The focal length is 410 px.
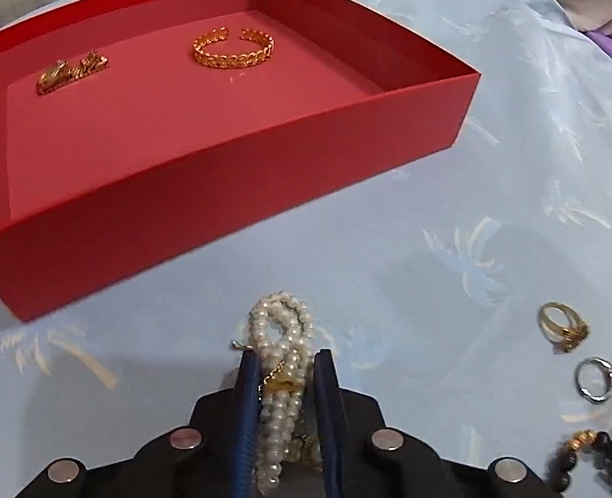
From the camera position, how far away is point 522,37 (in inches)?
13.51

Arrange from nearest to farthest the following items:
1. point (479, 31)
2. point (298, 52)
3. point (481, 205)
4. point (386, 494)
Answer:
point (386, 494), point (481, 205), point (298, 52), point (479, 31)

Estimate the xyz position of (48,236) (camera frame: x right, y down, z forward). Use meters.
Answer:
(-0.081, -0.004, 0.110)

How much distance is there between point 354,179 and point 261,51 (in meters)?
0.136

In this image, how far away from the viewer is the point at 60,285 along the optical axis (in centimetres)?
12.6

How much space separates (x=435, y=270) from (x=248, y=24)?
26.6 centimetres

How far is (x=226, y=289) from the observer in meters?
0.148

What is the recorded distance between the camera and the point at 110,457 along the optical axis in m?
0.103

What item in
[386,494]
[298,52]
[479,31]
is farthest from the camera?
[479,31]

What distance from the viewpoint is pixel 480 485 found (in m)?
0.067

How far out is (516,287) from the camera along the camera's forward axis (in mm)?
160

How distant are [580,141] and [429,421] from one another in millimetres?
258

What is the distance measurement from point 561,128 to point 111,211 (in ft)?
1.004

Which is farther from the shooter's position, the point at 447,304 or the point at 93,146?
the point at 93,146

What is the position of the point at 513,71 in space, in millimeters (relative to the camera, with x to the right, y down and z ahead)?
(185, -157, 301)

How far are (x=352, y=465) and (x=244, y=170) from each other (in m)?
0.105

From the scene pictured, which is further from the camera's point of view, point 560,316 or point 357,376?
point 560,316

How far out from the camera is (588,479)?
0.342ft

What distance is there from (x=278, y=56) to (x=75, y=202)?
0.213 m

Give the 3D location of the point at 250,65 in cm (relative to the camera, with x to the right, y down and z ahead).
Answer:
(-3.7, -12.7, 25.8)

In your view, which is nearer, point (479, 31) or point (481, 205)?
point (481, 205)

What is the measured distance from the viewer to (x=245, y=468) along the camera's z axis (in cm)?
7.4

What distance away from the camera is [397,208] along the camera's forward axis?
184 millimetres
